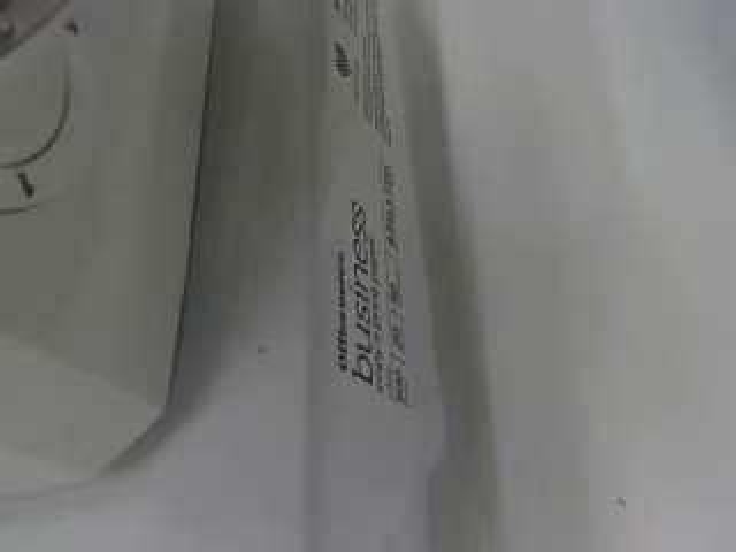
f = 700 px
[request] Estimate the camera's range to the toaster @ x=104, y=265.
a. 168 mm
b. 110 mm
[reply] b
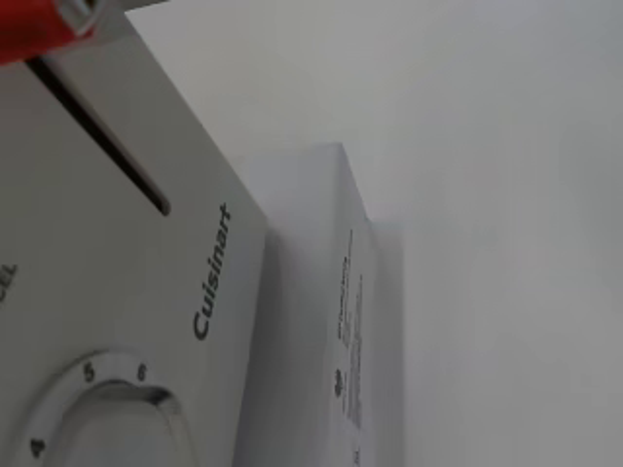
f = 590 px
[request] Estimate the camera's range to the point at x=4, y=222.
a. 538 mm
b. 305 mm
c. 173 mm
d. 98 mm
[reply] d
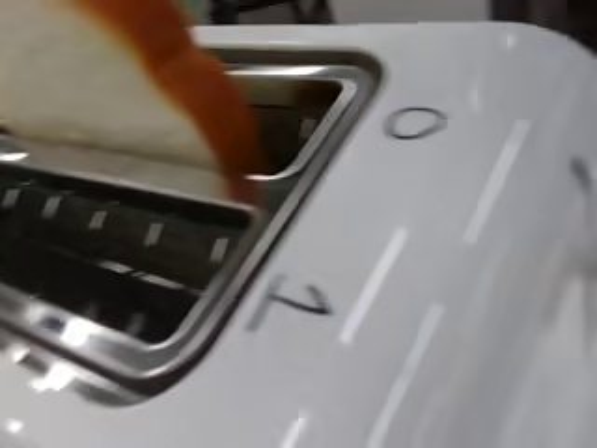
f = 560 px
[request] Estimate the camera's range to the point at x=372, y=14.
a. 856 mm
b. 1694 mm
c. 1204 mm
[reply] c
